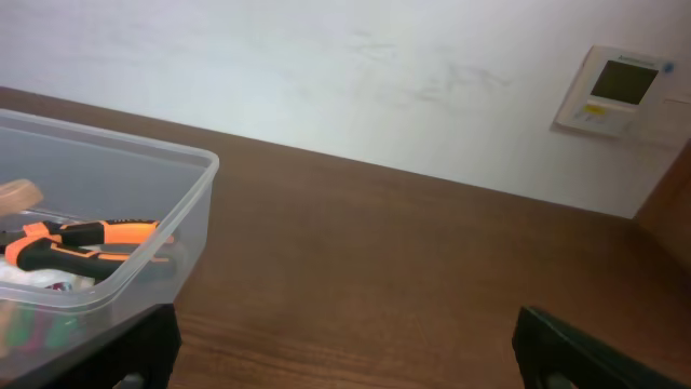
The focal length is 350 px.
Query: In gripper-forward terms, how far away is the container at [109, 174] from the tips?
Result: 9.2 in.
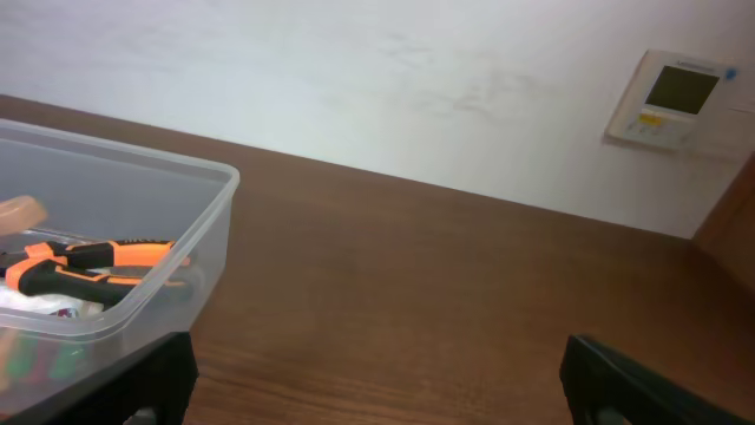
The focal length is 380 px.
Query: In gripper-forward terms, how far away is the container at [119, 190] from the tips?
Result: 9.2 in.
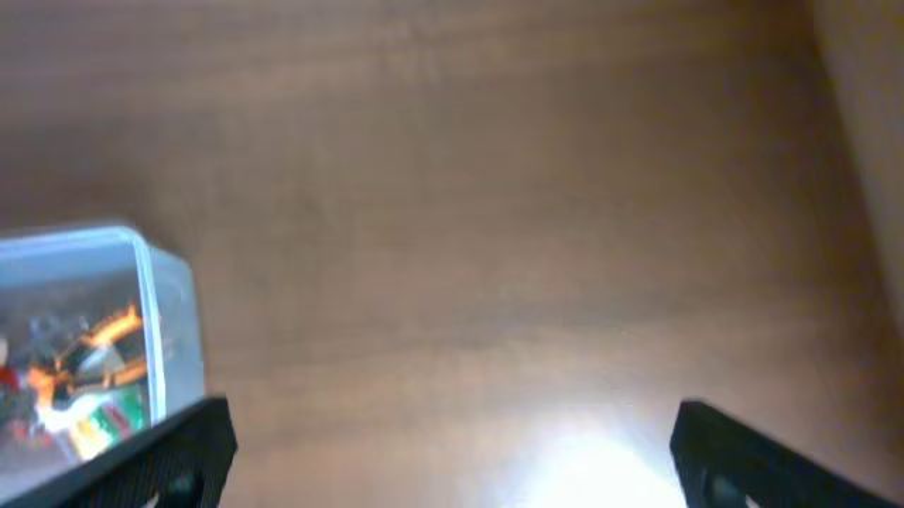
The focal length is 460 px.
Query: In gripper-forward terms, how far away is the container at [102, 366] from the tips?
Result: 8.6 in.
